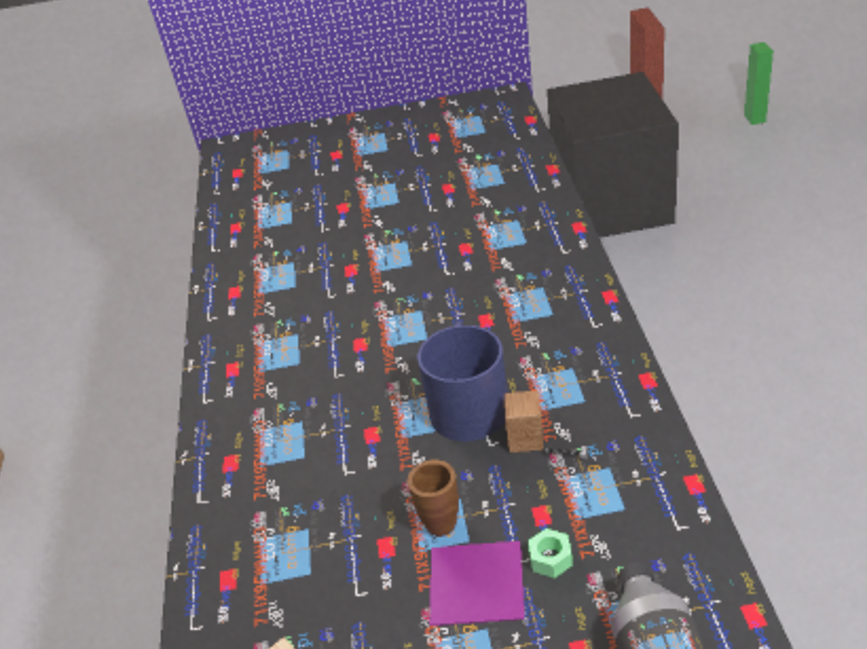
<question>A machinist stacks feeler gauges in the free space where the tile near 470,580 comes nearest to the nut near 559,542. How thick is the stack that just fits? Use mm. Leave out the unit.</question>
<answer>9</answer>
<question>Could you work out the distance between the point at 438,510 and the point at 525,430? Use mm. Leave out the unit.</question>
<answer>145</answer>
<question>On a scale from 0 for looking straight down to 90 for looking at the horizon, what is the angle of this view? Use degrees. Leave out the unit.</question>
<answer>51</answer>
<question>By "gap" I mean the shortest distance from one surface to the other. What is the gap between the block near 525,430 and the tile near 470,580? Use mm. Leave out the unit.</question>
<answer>120</answer>
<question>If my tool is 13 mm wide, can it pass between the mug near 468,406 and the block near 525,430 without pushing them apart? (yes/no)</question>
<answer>No.</answer>
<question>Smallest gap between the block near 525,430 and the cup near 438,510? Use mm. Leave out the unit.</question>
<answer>94</answer>
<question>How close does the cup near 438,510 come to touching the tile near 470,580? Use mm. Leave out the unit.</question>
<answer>13</answer>
